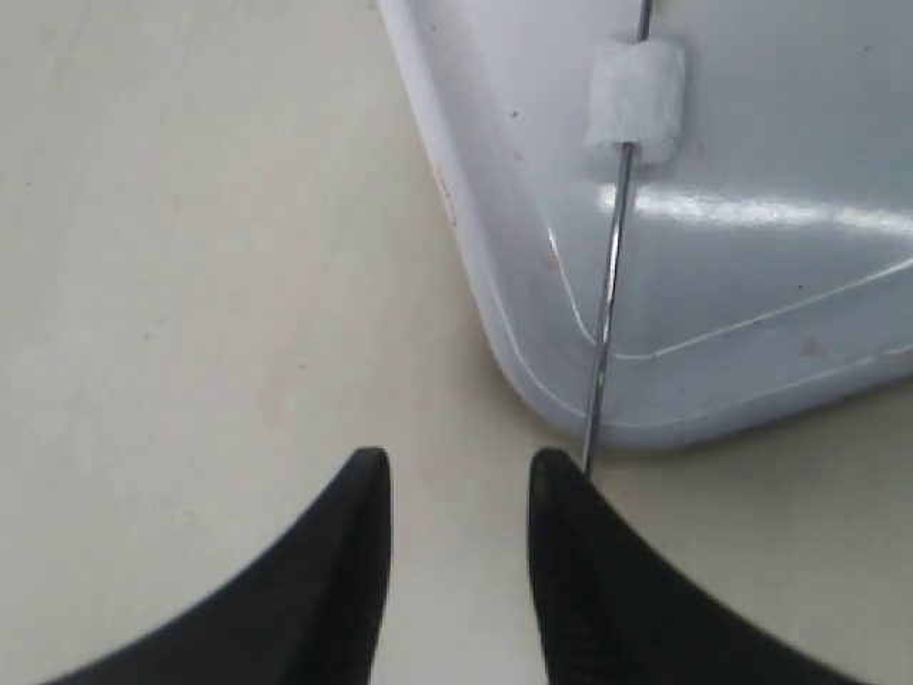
Input: gripper pushed 90 mm where it points... still short of the metal skewer?
(1) No (2) Yes
Output: 1
Input: vertical distance from gripper axis to the metal skewer (end-effector frame)?
(1) up 23 mm (2) down 23 mm
Output: 1
Input: On which side, left or right, of the fingers is the metal skewer?
(1) right (2) left
Output: 1
